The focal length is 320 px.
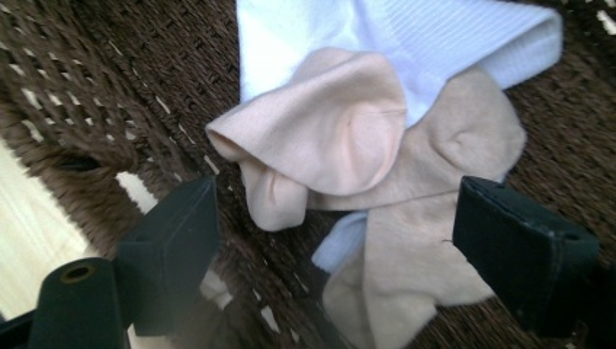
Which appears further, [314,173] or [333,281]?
[333,281]

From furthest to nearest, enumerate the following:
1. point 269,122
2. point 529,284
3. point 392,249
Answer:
point 392,249, point 269,122, point 529,284

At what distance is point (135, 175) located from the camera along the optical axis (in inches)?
5.65

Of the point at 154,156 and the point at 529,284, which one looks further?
the point at 154,156

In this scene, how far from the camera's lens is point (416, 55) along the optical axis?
17.9cm

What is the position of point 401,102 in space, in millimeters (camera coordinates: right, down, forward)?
(51, -39, 171)

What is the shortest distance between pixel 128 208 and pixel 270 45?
0.421ft

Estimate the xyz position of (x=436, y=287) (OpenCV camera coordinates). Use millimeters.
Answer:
(68, 60, 165)

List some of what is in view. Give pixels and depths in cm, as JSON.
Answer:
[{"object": "white ribbed sock", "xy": [436, 44], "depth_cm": 17.5}, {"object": "peach knitted sock", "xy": [327, 137], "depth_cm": 17.0}]

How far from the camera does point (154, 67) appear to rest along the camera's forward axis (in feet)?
0.697

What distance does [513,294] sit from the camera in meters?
0.072

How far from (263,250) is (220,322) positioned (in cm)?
8.0

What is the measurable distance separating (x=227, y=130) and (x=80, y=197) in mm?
63

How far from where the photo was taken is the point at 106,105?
156 mm

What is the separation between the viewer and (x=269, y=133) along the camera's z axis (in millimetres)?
151

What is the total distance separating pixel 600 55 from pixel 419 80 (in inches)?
4.66

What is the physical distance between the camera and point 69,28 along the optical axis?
0.176 meters

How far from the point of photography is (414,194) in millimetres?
180
